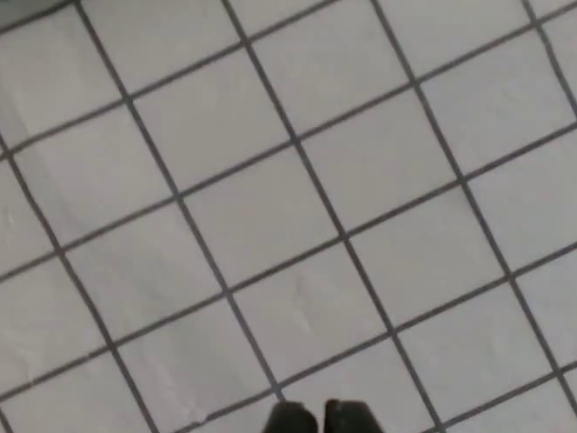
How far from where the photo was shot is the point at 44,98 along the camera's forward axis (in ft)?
0.958

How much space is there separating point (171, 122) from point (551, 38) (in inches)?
5.57

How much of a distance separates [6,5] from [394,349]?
0.189 metres

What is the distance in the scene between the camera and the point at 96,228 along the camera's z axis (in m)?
0.290

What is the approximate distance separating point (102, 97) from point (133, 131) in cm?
1.7

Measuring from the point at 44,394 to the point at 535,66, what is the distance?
0.711 feet

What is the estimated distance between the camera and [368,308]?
288 mm

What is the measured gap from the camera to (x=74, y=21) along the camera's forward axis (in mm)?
292

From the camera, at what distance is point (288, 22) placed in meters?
0.291

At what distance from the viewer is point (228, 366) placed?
288 millimetres

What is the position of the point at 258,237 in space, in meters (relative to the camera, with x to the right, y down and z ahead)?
(-0.011, 0.008, 0.289)

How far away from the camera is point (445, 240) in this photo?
0.945ft

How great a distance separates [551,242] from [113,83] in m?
0.171

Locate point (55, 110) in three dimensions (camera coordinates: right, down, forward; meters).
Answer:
(-0.085, -0.038, 0.292)

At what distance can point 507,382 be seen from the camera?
287mm

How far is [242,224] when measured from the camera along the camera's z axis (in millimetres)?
289

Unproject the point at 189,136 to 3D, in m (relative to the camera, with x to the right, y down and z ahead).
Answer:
(-0.036, -0.029, 0.291)

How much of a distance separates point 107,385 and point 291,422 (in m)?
0.200
